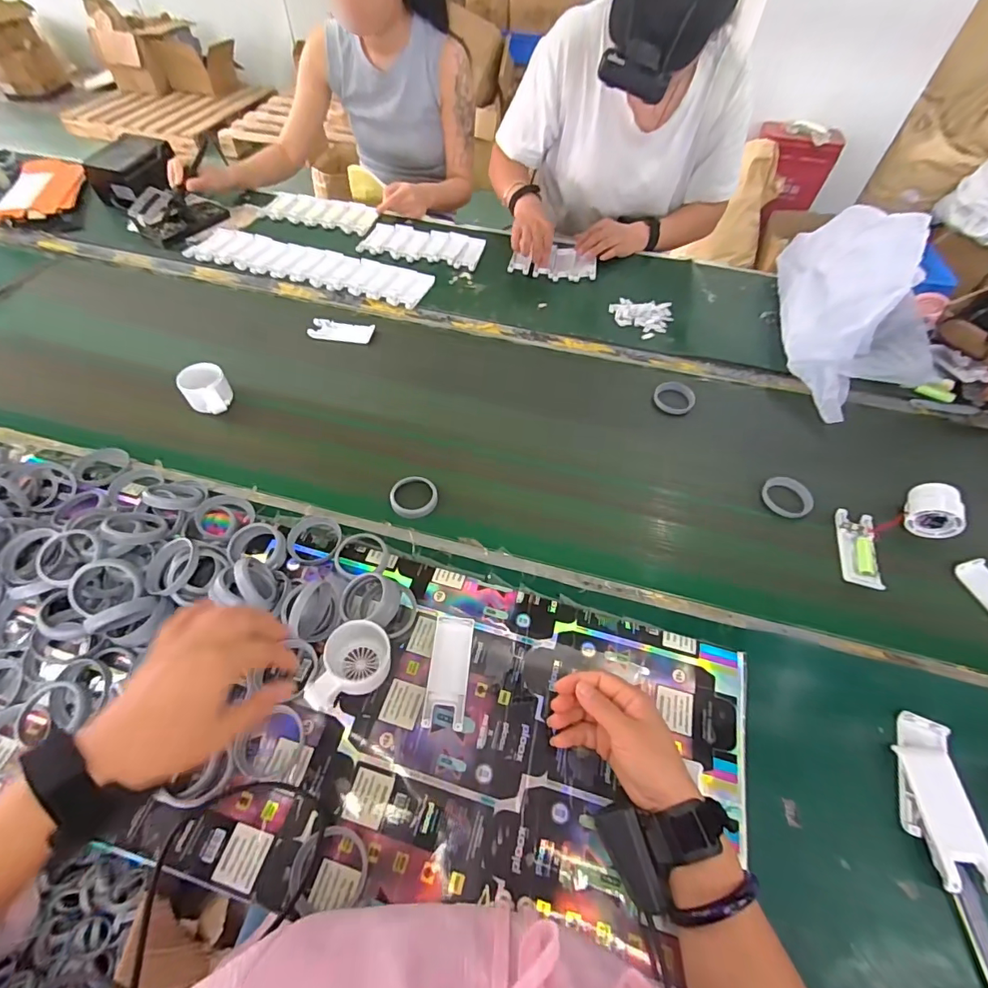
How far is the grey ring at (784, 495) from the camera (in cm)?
63.4
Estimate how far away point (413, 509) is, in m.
0.603
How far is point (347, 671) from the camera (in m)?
0.423
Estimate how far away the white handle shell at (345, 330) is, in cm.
80.1
